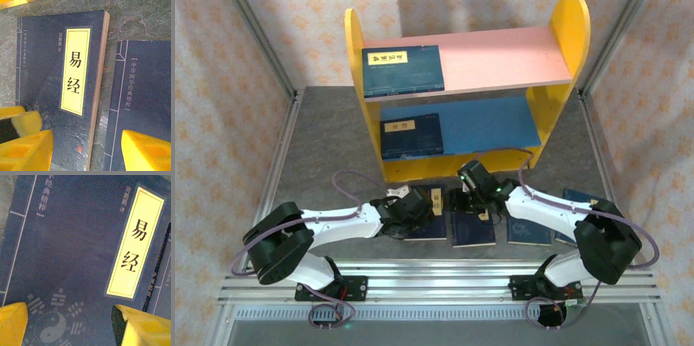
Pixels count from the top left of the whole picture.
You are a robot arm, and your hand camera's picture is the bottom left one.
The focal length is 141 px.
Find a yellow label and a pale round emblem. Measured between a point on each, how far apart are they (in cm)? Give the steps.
Yellow label: at (137, 242), depth ~ 12.0 cm
Pale round emblem: at (51, 323), depth ~ 10.2 cm
Gap across the image ~ 9.4 cm
Depth gap = 12.0 - 10.2 = 1.8 cm
Distance = sqrt(gap across the image**2 + depth gap**2) = sqrt(9.4**2 + 1.8**2) = 9.6 cm
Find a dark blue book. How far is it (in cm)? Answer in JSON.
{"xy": [76, 264], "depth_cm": 10.3}
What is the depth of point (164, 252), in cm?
14.1
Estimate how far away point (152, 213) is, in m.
0.12
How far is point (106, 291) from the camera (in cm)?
11.7
